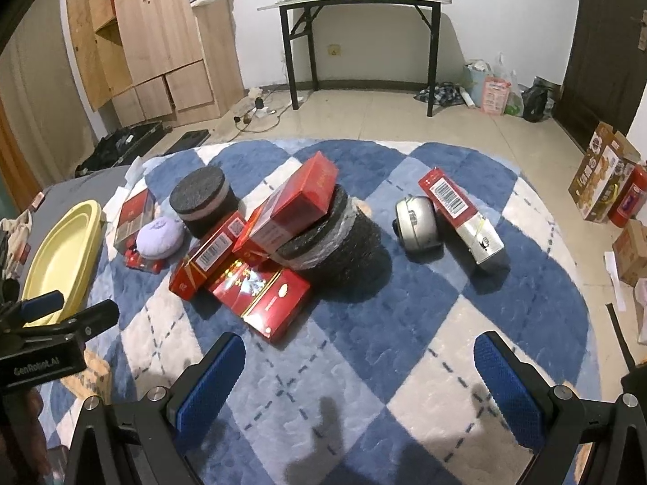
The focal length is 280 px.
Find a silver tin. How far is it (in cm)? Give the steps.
Location: (417, 223)
Opposite edges: (409, 196), (423, 253)
Apparent size = √((423 - 409)² + (253 - 196)²) = 59 px
True size ≈ 5.1 cm
Distance from the camera = focal length × true size / apparent size = 280 × 5.1 / 59 = 24.2 cm
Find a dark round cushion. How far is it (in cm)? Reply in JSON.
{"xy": [337, 234], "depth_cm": 19.8}
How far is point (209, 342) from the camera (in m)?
0.228
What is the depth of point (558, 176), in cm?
123.8
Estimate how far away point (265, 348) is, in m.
0.223
